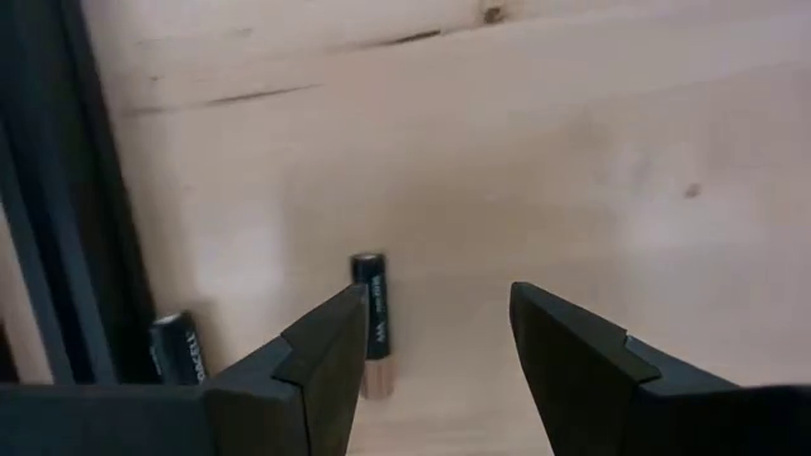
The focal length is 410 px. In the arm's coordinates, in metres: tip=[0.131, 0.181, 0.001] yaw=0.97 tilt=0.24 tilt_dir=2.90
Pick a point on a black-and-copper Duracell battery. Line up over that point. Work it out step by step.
Black-and-copper Duracell battery: at (368, 261)
Going straight down, the gripper lands at: (446, 287)
Offset right in the image ≈ -0.024 m
Offset up in the image ≈ 0.009 m
Image right, in the arm's axes = (cos(yaw), sin(yaw)) = (cos(0.97), sin(0.97)) = (0.565, 0.825)
Image up, in the arm's axes = (-sin(yaw), cos(yaw)) = (-0.825, 0.565)
Move = offset right * image right + offset up * image up = -0.024 * (0.565, 0.825) + 0.009 * (-0.825, 0.565) = (-0.021, -0.015) m
Goal = tip + move = (0.131, 0.181) + (-0.021, -0.015) = (0.110, 0.166) m
Length of the move = sqrt((-0.021)^2 + (-0.015)^2) = 0.026 m
Lined up to begin with (within 0.02 m)? 0.026 >= 0.02, so no
